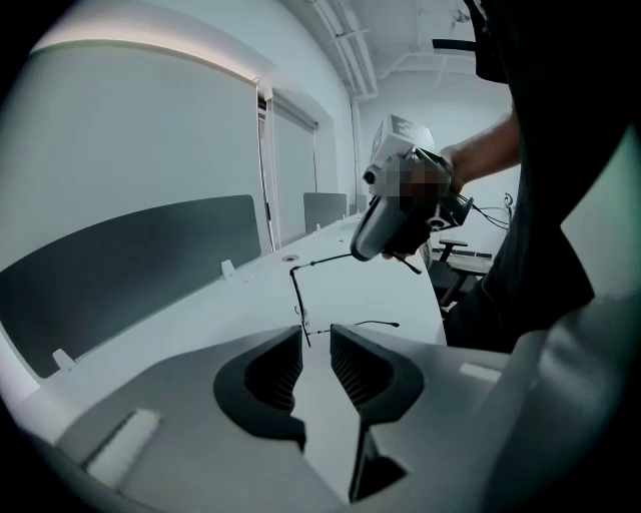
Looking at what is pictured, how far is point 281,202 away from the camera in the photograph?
3.474 ft

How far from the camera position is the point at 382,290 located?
356 millimetres

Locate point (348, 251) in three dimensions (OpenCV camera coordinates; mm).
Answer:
(113, -10, 614)

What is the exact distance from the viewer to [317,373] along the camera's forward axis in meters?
0.179

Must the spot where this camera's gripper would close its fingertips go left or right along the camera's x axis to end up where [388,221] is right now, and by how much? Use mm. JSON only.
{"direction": "right", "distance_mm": 56}

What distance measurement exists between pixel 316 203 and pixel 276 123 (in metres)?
0.675

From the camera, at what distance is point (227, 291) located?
0.386 metres

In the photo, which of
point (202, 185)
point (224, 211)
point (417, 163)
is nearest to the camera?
point (417, 163)

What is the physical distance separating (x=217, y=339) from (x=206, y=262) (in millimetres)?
253

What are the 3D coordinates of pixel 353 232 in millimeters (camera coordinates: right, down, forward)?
(202, -134, 922)

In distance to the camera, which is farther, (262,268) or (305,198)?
(305,198)

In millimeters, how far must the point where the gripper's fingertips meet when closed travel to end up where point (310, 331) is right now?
169

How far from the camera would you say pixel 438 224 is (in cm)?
15.9

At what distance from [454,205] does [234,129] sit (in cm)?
90.3

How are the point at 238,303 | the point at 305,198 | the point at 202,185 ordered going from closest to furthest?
the point at 238,303 → the point at 202,185 → the point at 305,198

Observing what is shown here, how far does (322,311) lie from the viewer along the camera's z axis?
0.996 ft

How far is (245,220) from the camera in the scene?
0.493 meters

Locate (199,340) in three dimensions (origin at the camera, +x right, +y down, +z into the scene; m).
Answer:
(-0.232, 0.166, 0.221)

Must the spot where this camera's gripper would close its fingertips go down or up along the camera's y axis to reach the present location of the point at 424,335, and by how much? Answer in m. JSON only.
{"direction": "down", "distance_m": 0.088}

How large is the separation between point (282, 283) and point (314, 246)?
0.317 metres

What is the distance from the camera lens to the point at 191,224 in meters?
0.330

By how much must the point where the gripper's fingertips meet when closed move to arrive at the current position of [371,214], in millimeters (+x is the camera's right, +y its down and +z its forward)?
(42, -93, 34)

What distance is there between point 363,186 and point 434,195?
217.8cm

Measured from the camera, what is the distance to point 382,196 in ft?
0.439

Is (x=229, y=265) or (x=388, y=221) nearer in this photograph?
(x=388, y=221)

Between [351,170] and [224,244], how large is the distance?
1843mm

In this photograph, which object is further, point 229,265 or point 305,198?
point 305,198
